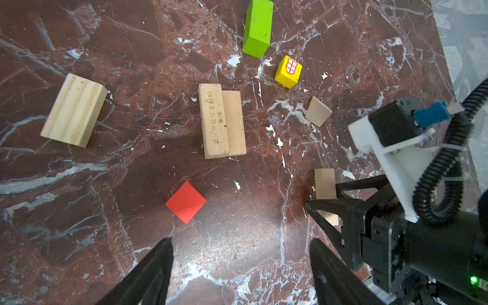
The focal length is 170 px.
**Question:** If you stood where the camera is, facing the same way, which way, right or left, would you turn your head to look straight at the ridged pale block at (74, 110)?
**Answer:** left

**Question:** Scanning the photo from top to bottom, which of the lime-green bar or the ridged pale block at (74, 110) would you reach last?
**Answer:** the ridged pale block

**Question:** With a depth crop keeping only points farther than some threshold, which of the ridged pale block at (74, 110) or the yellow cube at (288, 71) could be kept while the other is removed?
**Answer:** the yellow cube

